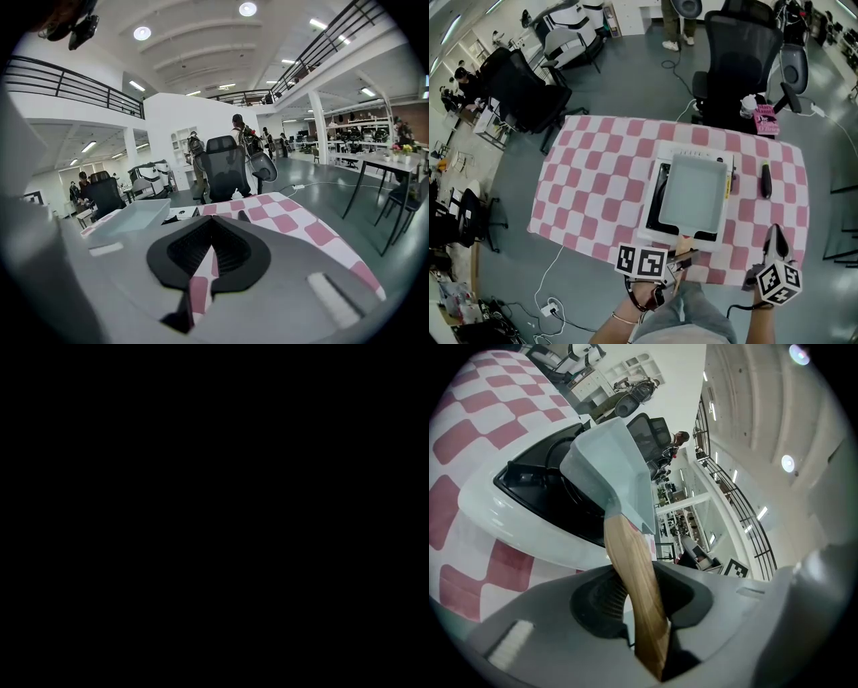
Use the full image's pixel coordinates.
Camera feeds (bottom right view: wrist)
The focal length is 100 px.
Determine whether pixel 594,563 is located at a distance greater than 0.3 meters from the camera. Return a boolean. false
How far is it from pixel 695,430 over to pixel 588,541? 6.31 meters
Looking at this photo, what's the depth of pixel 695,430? 3.83 meters
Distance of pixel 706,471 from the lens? 4.20 meters
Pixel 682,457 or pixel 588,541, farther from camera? pixel 682,457
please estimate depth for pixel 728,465 5.13 meters
